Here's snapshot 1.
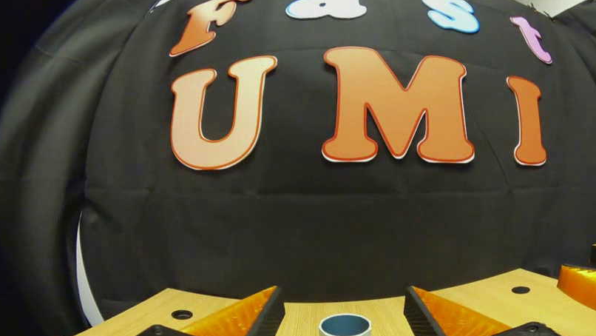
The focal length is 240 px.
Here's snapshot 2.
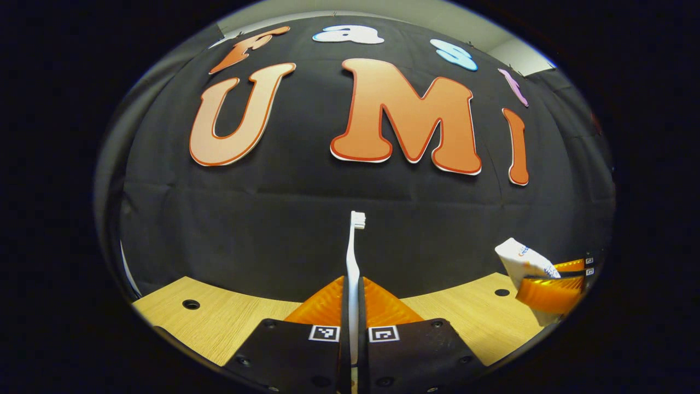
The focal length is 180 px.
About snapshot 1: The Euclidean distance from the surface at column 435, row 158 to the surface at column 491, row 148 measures 187 mm.
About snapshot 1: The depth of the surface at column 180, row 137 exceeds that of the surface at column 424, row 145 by 99 mm.
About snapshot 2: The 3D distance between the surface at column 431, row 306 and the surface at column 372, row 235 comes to 295 mm.
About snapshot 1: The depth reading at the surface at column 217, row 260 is 577 mm.
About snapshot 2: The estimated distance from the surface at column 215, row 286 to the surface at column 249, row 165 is 435 mm.
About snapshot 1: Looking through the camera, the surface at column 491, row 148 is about 477 mm away.
